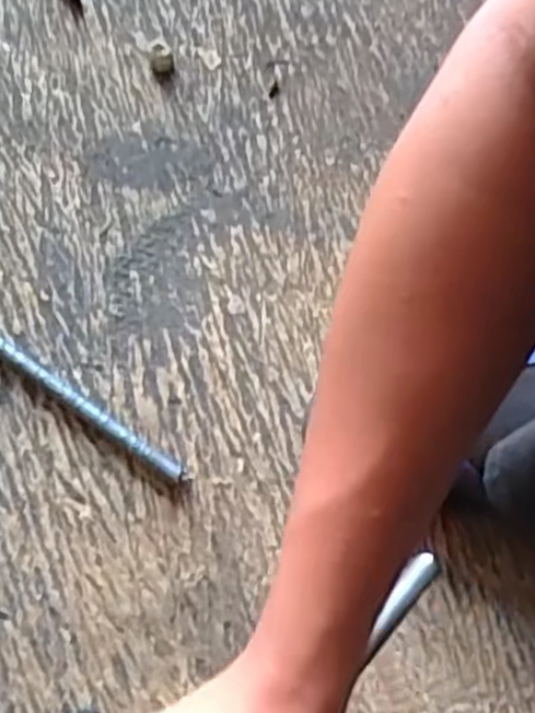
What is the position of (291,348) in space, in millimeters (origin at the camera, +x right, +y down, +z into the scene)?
(16, -6, 576)

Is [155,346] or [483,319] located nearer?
[483,319]

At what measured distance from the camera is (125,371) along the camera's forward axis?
55.8 centimetres

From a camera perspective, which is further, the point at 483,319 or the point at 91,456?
the point at 91,456

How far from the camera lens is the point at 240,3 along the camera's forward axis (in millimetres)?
638

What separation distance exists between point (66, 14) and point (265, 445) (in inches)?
14.12

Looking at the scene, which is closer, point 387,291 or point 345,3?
point 387,291

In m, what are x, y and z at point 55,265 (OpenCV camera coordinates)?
(-0.147, -0.064, 0.572)

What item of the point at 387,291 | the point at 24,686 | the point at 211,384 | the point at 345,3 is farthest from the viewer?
the point at 345,3

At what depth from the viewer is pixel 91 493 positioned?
1.762ft

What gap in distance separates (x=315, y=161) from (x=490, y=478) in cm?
28.7

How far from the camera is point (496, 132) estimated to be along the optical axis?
0.25 meters

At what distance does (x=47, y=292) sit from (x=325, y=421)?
329 millimetres

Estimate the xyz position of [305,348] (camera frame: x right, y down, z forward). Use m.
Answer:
(0.026, -0.006, 0.577)

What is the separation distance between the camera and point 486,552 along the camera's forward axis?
55.8cm

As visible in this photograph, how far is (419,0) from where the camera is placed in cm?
65.3

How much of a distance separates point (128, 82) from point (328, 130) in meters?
0.15

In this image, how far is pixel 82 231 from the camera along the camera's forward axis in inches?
22.86

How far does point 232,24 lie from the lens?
0.63 meters

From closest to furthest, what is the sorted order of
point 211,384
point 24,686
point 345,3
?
point 24,686, point 211,384, point 345,3

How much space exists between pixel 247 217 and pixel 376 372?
1.103ft

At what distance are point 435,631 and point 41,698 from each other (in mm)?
244

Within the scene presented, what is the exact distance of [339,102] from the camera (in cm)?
62.7
